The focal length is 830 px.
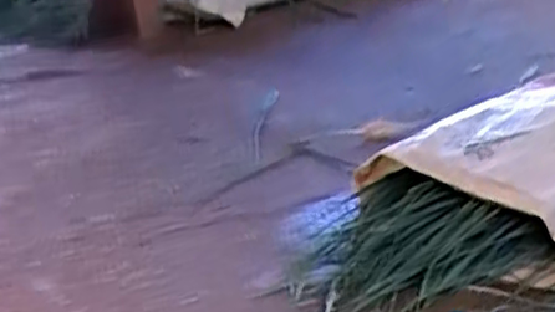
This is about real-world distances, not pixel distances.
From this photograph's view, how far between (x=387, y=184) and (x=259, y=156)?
0.386 metres

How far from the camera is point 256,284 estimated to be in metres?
1.366

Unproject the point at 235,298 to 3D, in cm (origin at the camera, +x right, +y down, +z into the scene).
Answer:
(-6.6, 22.8, 133.0)

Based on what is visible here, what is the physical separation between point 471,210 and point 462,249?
82 millimetres

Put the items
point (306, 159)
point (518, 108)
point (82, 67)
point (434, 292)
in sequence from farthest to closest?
1. point (82, 67)
2. point (306, 159)
3. point (518, 108)
4. point (434, 292)

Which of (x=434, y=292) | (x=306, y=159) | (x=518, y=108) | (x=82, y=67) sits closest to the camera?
(x=434, y=292)

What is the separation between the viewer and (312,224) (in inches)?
58.29

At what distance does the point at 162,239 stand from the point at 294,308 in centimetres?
38.4

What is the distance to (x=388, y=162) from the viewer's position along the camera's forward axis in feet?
4.880

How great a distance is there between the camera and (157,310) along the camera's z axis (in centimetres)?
133.4

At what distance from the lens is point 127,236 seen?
1.582m

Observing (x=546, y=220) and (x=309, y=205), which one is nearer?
(x=546, y=220)

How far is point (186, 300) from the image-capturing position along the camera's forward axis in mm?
1345

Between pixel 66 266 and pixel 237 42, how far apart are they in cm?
152.7

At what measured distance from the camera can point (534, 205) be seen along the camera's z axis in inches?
51.98

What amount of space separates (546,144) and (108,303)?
31.07 inches

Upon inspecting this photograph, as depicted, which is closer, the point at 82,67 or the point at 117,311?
the point at 117,311

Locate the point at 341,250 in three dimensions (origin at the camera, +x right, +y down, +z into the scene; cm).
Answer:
(10.7, 15.8, 138.7)

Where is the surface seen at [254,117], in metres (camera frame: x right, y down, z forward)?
(-0.058, -0.098, 2.144)

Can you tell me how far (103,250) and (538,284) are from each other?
0.774 m

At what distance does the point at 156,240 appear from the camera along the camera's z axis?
1.561m

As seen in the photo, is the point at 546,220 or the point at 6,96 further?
the point at 6,96

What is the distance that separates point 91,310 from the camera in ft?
4.409
